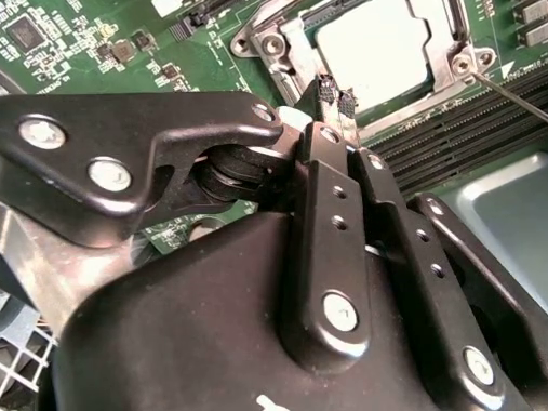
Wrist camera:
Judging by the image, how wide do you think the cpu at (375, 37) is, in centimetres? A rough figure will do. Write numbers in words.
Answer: four centimetres
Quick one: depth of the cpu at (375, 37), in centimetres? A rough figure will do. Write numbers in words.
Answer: seventeen centimetres
